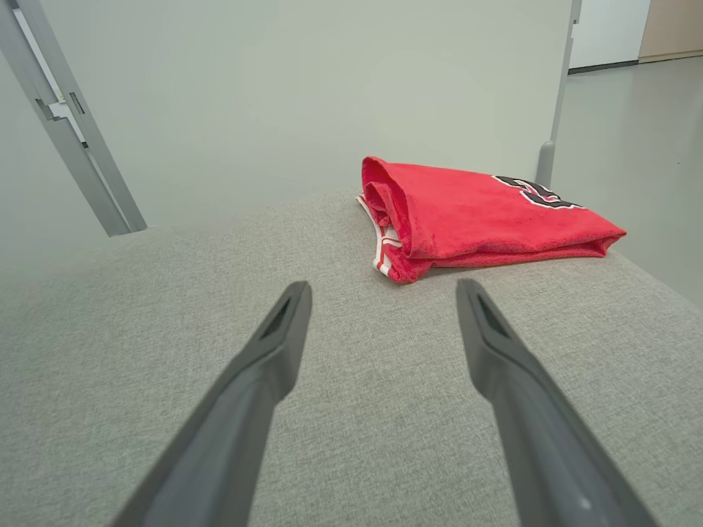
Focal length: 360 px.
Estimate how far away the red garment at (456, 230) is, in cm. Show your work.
Physical size ≈ 21.5 cm
Endpoints: (371, 218), (605, 252)
Apparent size = √((605 - 371)² + (252 - 218)²) = 236 px
Depth = focal length · physical size / apparent size = 360 · 21.5 / 236 = 32.8 cm
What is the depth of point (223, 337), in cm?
25.5
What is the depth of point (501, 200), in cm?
34.8
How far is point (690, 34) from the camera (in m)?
3.112
